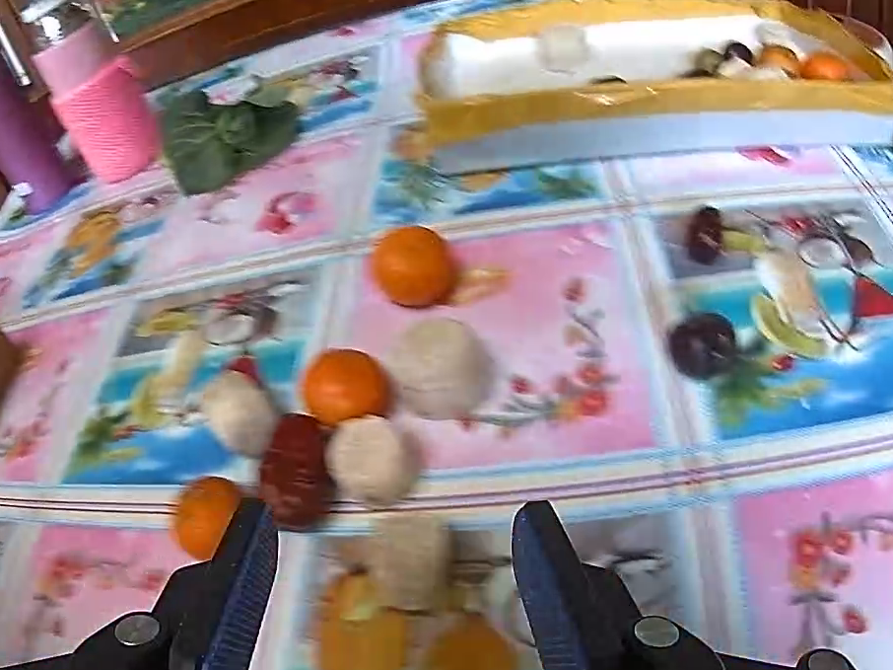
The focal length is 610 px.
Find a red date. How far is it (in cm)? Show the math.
Pixel: (294, 470)
Endpoints: (297, 413), (297, 531)
Size in pixels = 531 - 413 = 118 px
Real size ≈ 4.3 cm
Depth = focal length · real size / size in pixels = 610 · 4.3 / 118 = 22.2 cm
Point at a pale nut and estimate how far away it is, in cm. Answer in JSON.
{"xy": [415, 558], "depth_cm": 17.2}
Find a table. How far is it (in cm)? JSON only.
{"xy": [844, 494], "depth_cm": 15.6}
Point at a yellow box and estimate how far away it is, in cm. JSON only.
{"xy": [656, 110], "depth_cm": 27.5}
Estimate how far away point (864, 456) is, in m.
0.16
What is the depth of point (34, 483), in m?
0.27
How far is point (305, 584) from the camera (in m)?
0.20
